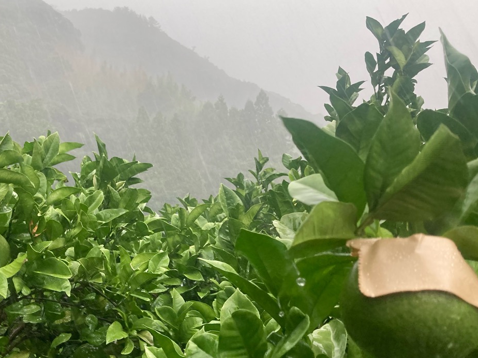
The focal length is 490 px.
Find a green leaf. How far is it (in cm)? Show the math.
Pixel: (389, 150)
Edge pixels: (371, 207), (403, 101)
Size in the image = sqrt((403 - 371)**2 + (207 - 101)**2) = 111 px
Real size ~ 7.4 cm
Distance from the camera = focal length * real size / size in the image = 490 * 7.4 / 111 = 32.7 cm
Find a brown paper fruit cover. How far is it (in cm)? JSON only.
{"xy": [414, 301], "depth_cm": 30.5}
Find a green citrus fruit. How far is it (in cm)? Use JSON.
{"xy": [412, 325], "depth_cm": 30.2}
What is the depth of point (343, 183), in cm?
34.6
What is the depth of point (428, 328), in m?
0.302
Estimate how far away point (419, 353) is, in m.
0.313
